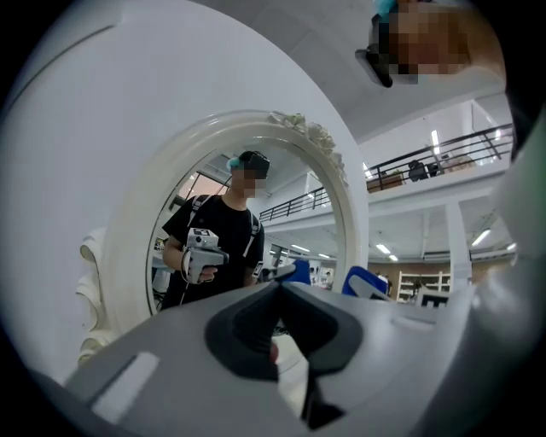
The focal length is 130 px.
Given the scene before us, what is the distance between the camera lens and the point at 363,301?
0.061m

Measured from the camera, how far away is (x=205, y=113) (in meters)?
0.160

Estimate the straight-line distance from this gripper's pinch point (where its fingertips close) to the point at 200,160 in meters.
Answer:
0.207

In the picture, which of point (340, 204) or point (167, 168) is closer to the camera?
point (167, 168)

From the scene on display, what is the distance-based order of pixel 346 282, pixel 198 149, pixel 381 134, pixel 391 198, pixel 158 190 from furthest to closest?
pixel 381 134 → pixel 391 198 → pixel 346 282 → pixel 198 149 → pixel 158 190

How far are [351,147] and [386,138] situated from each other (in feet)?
12.704

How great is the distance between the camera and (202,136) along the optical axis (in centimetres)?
15.3

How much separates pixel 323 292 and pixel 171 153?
0.224m

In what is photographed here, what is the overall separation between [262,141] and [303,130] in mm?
106

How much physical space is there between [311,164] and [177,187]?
0.340 metres

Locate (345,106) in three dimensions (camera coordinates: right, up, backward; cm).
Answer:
(185.1, 303.9, -256.3)

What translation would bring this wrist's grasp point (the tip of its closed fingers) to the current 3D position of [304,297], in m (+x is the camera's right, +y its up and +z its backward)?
(0.012, -0.001, 0.031)

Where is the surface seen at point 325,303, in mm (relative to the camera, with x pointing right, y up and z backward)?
(30, -51, -67)

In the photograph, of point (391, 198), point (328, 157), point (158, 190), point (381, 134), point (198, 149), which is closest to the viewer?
point (158, 190)

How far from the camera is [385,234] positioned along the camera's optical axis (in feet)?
10.419

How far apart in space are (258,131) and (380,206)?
108.61 inches

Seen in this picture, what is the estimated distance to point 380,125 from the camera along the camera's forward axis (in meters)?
2.482

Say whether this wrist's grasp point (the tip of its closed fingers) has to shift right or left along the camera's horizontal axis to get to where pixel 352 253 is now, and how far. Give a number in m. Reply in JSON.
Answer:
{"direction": "right", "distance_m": 0.223}

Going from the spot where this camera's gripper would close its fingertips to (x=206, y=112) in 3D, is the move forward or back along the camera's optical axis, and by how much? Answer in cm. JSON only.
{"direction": "forward", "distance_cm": 5.1}

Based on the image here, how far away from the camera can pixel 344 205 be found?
37.1 centimetres

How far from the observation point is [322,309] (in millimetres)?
62

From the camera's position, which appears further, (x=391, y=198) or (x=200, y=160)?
(x=391, y=198)

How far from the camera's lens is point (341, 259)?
0.369m

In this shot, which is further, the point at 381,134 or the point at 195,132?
the point at 381,134

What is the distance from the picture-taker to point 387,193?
1957 mm

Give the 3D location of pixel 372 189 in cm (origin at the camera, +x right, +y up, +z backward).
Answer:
(217.6, 67.5, -249.0)

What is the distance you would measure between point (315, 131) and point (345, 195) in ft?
0.676
